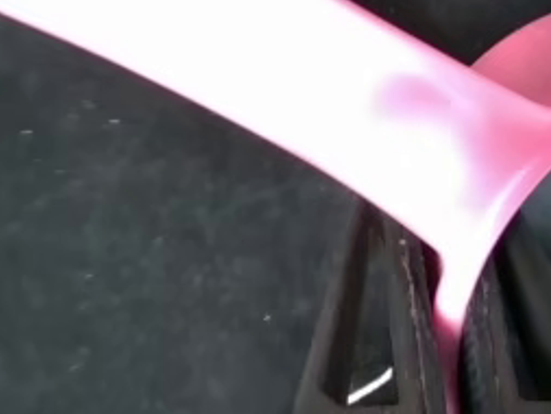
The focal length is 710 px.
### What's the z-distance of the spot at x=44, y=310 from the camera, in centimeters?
Looks like 15.1 cm.

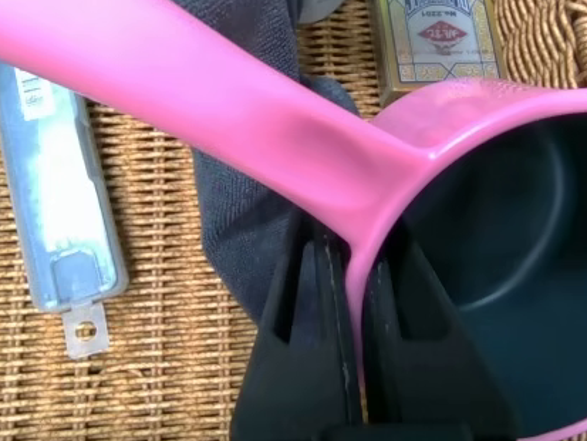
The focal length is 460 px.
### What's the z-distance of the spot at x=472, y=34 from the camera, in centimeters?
Looks like 22.8 cm.

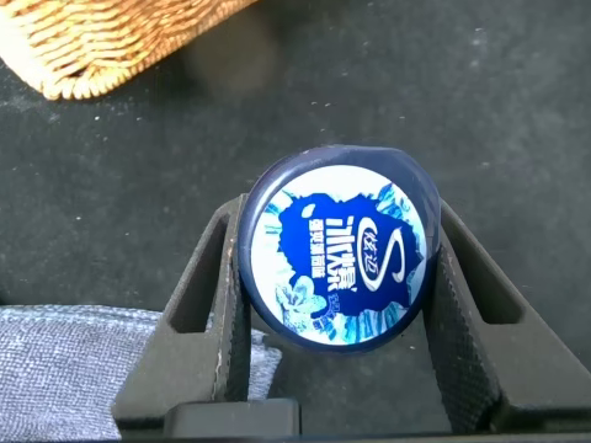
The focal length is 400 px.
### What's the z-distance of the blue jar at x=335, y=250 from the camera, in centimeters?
Looks like 8.8 cm.

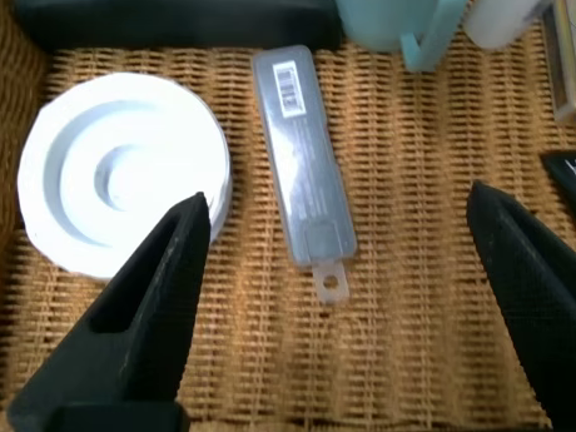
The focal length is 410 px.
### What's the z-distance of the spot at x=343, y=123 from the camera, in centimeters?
Looks like 23.9 cm.

